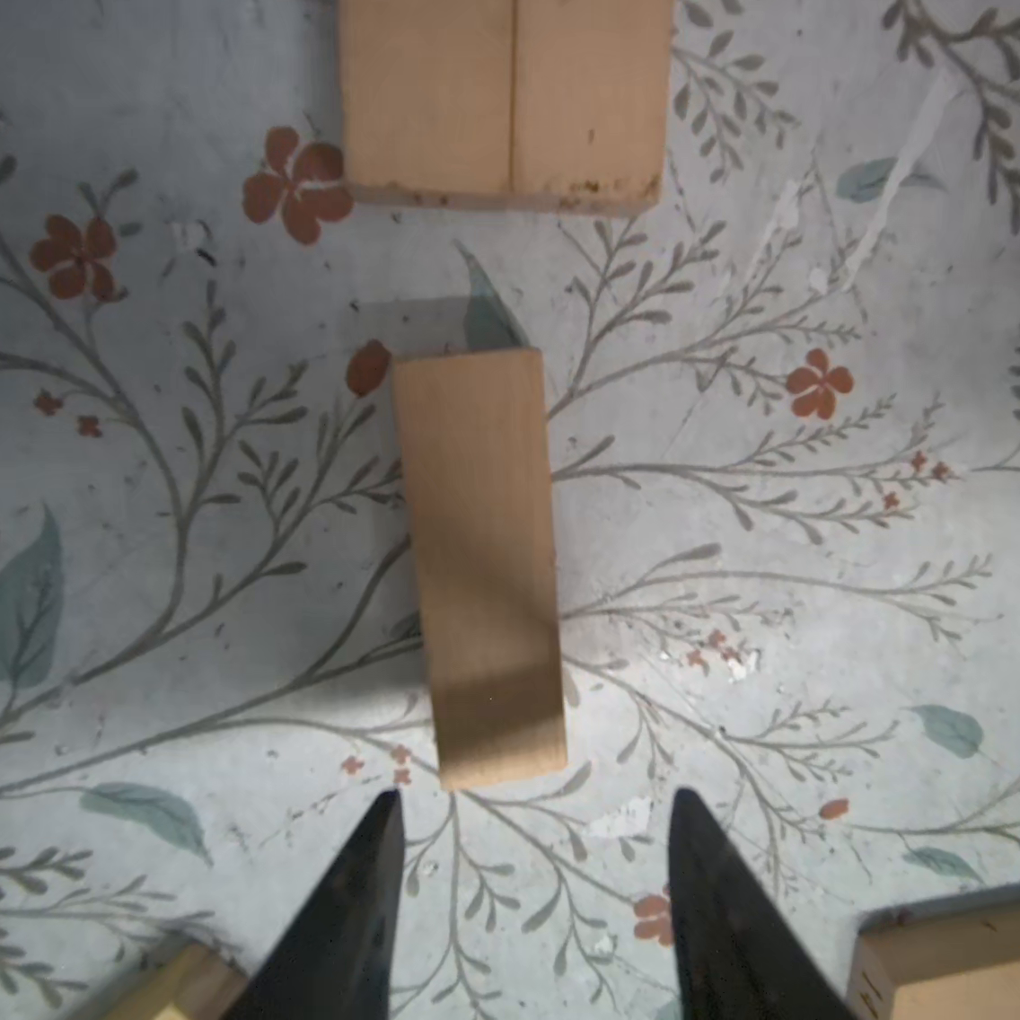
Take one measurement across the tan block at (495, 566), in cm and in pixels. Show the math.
Actual size ≈ 2.4 cm
Endpoints: (415, 575), (555, 561)
Size in pixels = √((555 − 415)² + (575 − 561)²) = 141 px
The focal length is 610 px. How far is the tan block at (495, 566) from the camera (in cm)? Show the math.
Depth = focal length × actual size / size in pixels = 610 × 2.4 / 141 = 10.4 cm
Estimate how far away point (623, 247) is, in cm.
11.3
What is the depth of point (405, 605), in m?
0.12
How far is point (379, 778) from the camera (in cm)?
12.7
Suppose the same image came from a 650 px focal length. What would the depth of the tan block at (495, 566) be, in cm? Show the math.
Depth = focal length × actual size / size in pixels = 650 × 2.4 / 141 = 11.1 cm
